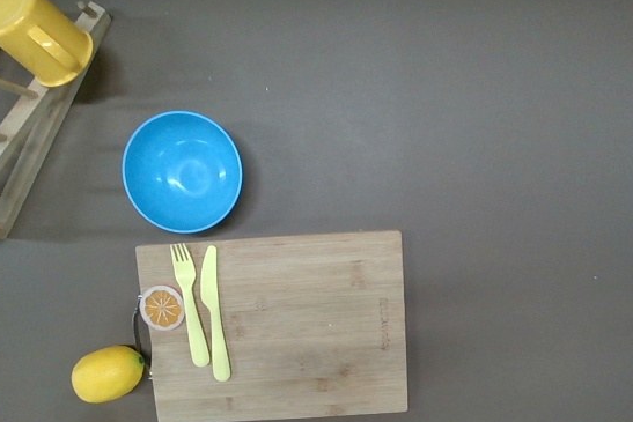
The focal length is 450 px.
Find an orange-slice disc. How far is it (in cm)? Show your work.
Pixel: (160, 306)
Endpoints: (162, 286), (162, 330)
Size in pixels = 330 − 286 = 44 px
Physical size ≈ 5.6 cm
Depth = focal length × physical size ÷ size in pixels = 450 × 5.6 ÷ 44 = 57.3 cm
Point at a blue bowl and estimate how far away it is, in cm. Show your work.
Pixel: (181, 161)
Endpoints: (182, 111), (182, 232)
Size in pixels = 232 − 111 = 121 px
Physical size ≈ 13.4 cm
Depth = focal length × physical size ÷ size in pixels = 450 × 13.4 ÷ 121 = 49.8 cm
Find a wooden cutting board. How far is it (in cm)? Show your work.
Pixel: (311, 303)
Endpoints: (151, 334), (404, 321)
Size in pixels = √((404 − 151)² + (334 − 321)²) = 253 px
Physical size ≈ 32.2 cm
Depth = focal length × physical size ÷ size in pixels = 450 × 32.2 ÷ 253 = 57.3 cm
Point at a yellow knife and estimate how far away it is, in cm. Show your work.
Pixel: (210, 274)
Endpoints: (206, 250), (221, 380)
Size in pixels = √((221 − 206)² + (380 − 250)²) = 131 px
Physical size ≈ 16.7 cm
Depth = focal length × physical size ÷ size in pixels = 450 × 16.7 ÷ 131 = 57.4 cm
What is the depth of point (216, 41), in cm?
52.9
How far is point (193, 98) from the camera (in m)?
0.538
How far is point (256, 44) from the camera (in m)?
0.530
